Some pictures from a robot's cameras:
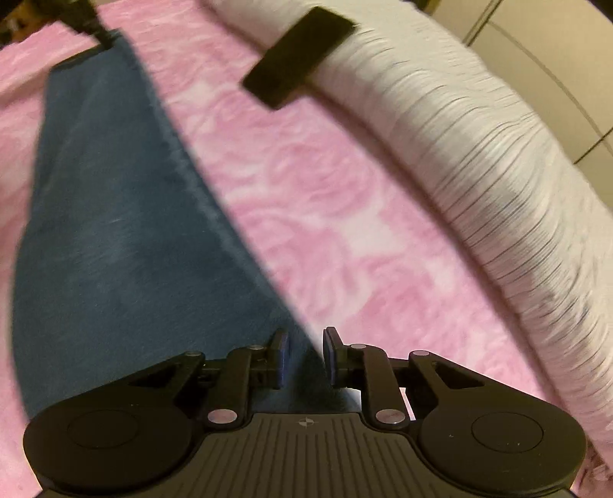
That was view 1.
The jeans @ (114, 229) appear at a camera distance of 19.3 cm.
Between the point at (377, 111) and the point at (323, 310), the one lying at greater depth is the point at (377, 111).
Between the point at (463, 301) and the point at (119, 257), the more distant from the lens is the point at (463, 301).
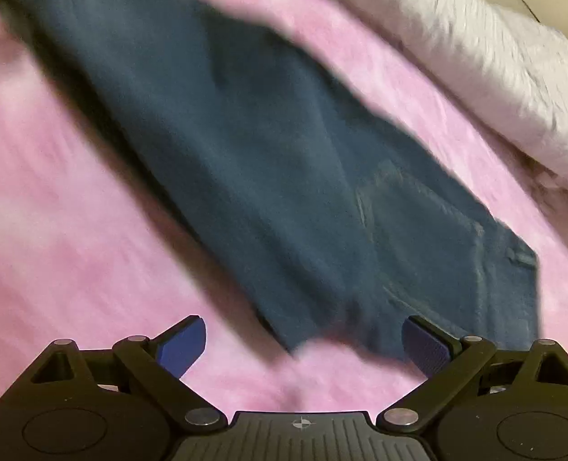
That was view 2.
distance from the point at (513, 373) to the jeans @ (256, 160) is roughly 22.7 cm
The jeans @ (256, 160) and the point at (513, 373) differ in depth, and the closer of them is the point at (513, 373).
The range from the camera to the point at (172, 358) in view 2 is 9.6 cm.
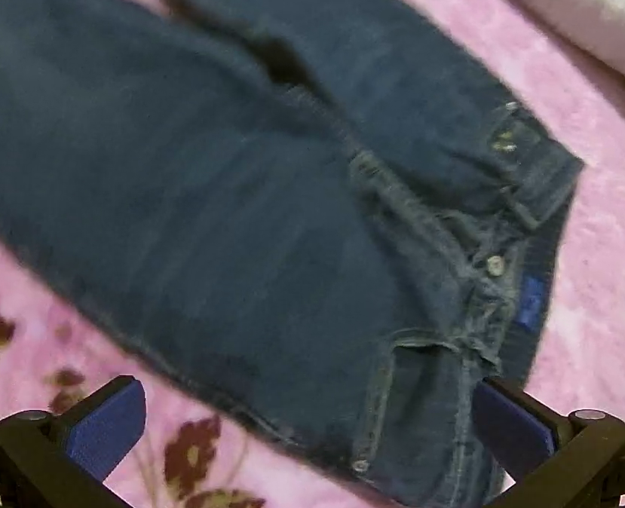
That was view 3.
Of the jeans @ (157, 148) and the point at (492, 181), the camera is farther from the point at (492, 181).
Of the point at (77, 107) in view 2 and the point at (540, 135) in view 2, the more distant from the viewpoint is the point at (540, 135) in view 2.
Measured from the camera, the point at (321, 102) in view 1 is 32.9 cm away.
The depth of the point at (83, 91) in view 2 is 21.4 cm.
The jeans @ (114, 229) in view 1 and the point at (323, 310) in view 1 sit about 18.2 cm from each other.
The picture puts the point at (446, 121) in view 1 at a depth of 23.9 cm.
